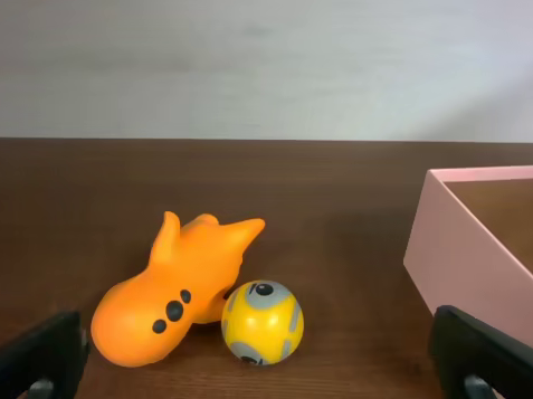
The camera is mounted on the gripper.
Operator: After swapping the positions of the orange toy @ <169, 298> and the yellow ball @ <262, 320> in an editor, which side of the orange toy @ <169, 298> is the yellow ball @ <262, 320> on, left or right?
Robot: left
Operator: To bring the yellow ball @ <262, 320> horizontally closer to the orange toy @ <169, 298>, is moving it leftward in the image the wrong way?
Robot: no
